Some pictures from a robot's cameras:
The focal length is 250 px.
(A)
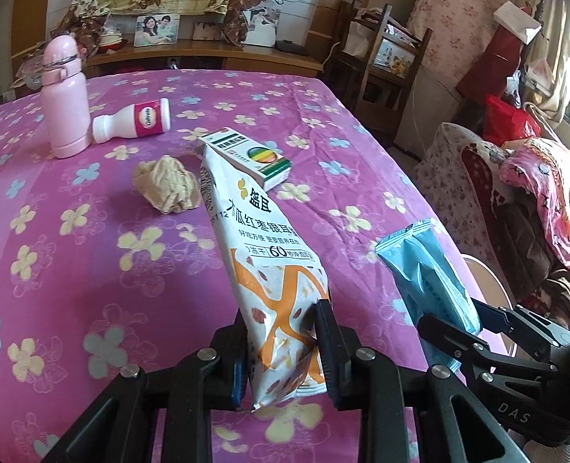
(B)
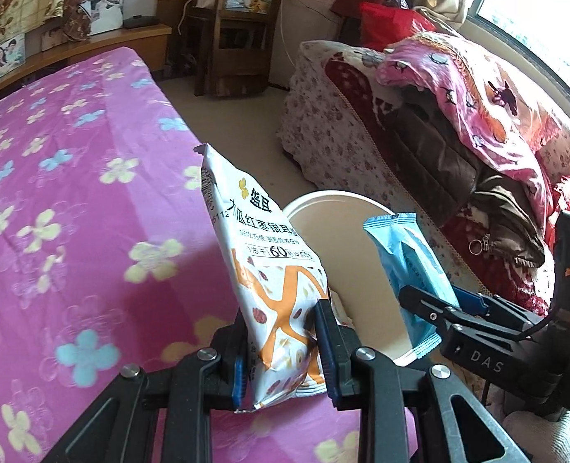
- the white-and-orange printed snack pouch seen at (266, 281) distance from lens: 3.8 inches
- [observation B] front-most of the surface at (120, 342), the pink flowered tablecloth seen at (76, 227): the surface at (120, 342)
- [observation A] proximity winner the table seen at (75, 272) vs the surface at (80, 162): the table seen at (75, 272)
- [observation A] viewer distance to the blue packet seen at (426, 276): 5.9 inches
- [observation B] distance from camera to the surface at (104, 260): 5.6 inches
